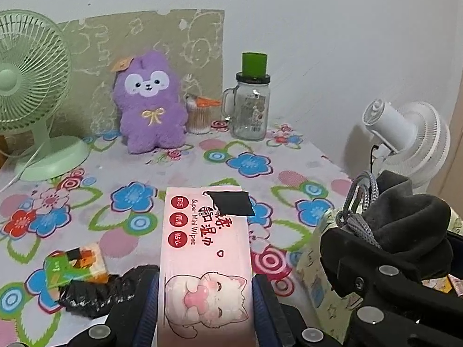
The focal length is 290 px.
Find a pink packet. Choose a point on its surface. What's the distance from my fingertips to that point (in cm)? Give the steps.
Where the fingertips would meet: pixel (202, 279), depth ≈ 13.1 cm
Pink packet: pixel (206, 322), depth ≈ 10.9 cm
Forward = object depth − fingertip depth = 10.9 − 13.1 = -2.2 cm
Right of the fingertips ≈ 0.1 cm
Down from the fingertips ≈ 1.2 cm
Straight-line distance = √(forward² + right² + down²) = √((-2.2)² + 0.1² + 1.2²) = 2.5 cm
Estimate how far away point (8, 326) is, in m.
0.248
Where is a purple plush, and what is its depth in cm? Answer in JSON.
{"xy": [146, 89], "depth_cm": 53.3}
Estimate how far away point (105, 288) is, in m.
0.272
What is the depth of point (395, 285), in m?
0.065
